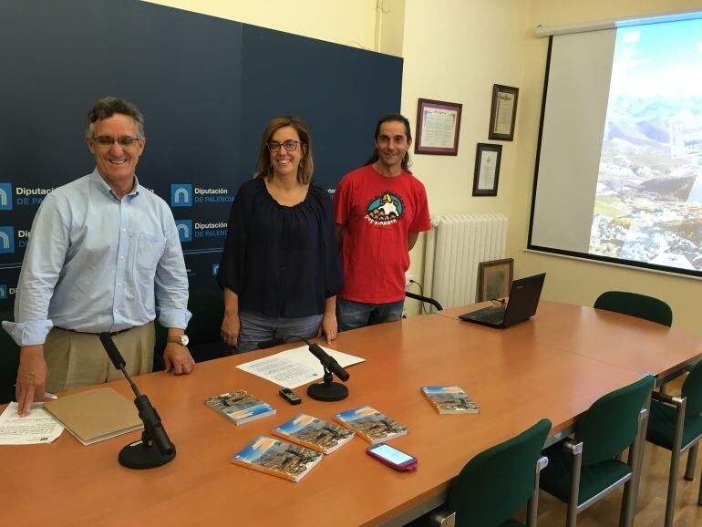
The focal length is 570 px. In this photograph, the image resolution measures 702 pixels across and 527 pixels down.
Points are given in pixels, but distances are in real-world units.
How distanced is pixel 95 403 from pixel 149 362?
15.8 inches

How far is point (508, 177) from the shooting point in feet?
17.2

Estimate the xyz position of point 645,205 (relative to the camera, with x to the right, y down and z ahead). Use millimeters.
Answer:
(2287, -450, 4410)

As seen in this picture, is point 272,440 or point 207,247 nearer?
point 272,440

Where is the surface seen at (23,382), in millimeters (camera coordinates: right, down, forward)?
(-935, 340, 1618)

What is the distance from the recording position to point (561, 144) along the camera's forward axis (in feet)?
15.9

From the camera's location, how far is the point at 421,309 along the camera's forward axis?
4645mm

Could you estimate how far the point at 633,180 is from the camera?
4461 millimetres

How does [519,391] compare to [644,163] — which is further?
[644,163]

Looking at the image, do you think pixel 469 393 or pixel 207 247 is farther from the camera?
pixel 207 247

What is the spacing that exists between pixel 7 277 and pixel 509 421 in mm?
2197

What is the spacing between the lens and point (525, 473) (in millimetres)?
1538

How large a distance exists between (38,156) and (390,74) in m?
2.35

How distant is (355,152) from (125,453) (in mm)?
2732

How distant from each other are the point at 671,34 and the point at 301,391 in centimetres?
400

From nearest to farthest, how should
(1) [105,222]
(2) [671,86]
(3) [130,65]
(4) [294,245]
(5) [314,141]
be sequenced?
(1) [105,222], (4) [294,245], (3) [130,65], (5) [314,141], (2) [671,86]

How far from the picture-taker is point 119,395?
5.61ft

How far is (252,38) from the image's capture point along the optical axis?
3.13 metres

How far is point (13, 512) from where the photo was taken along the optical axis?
117 centimetres

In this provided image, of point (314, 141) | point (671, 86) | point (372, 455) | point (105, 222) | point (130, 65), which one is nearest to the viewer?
point (372, 455)

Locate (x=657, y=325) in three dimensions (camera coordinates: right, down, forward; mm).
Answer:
(1606, 322, 2969)

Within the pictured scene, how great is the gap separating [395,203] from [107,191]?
1404 mm

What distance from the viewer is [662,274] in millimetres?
4332
